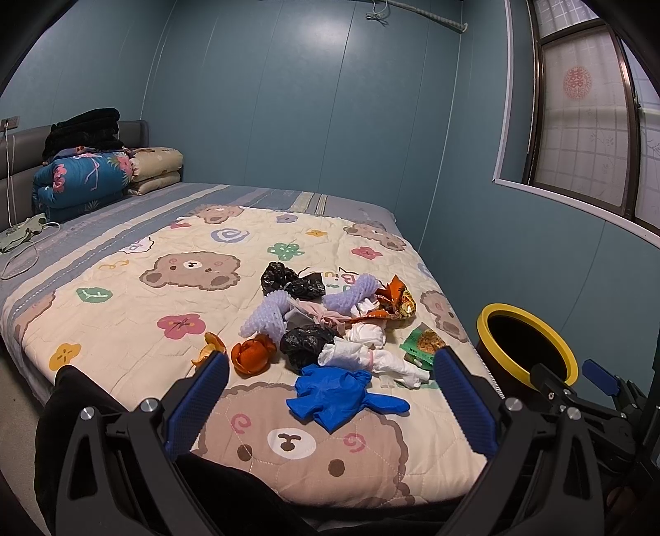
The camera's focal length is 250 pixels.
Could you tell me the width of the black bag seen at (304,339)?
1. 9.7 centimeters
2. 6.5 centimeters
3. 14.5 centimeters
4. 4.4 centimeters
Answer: 2
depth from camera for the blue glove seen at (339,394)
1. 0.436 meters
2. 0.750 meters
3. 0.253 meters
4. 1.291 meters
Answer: 3
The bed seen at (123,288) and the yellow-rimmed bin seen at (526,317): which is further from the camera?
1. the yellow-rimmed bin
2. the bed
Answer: 1
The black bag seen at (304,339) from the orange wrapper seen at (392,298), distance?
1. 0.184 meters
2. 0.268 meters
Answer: 1
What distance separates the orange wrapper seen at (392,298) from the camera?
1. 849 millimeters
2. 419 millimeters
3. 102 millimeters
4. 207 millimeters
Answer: 2
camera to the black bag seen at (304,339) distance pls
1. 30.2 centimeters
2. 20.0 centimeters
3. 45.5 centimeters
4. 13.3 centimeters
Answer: 1
